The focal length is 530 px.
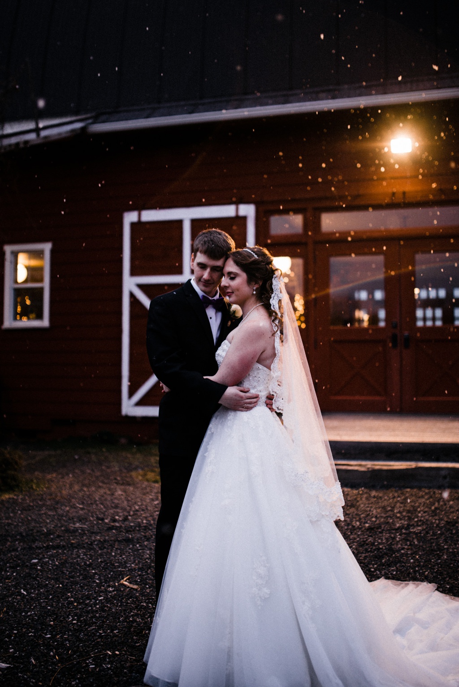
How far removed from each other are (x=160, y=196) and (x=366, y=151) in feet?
9.81

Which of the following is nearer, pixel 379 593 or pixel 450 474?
pixel 379 593

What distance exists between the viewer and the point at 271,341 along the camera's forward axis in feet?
8.61

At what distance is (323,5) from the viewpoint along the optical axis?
7.56 m

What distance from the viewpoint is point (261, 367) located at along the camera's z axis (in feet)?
8.61

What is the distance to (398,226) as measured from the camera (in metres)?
7.27

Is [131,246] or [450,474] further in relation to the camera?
[131,246]

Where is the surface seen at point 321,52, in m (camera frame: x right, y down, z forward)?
(1.28, -4.04, 7.41)

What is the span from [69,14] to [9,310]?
5.10m

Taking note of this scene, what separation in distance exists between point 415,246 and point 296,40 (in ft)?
11.2

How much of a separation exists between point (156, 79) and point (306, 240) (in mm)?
3470

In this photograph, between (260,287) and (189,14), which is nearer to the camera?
(260,287)

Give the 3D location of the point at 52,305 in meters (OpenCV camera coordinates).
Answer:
(-2.80, -0.60, 8.45)

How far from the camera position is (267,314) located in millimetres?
2652

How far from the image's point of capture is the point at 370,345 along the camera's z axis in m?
7.42

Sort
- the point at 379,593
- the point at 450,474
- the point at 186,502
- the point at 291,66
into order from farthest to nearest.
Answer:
the point at 291,66
the point at 450,474
the point at 379,593
the point at 186,502

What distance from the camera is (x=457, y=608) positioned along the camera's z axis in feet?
9.12

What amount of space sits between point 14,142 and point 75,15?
287cm

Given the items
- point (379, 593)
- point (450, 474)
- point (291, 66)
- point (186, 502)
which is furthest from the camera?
point (291, 66)

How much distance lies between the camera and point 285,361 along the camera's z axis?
2680mm

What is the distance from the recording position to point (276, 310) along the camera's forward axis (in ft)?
8.75

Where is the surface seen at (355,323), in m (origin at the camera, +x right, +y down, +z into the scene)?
(1.77, -0.27, 7.49)

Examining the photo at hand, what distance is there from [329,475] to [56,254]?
279 inches
